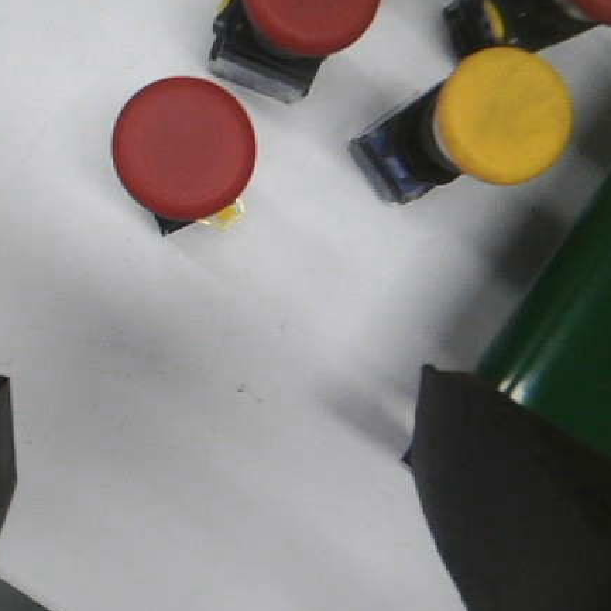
1. If the red button at [182, 136] were shoved sideways into the yellow button at [503, 107], which side of the red button at [182, 136] would take the hit, left or right, as the camera sees it?
right
2. If this camera image were flipped horizontally once, which side of the yellow button at [503, 107] would the red button at [182, 136] be on: left or right?
right
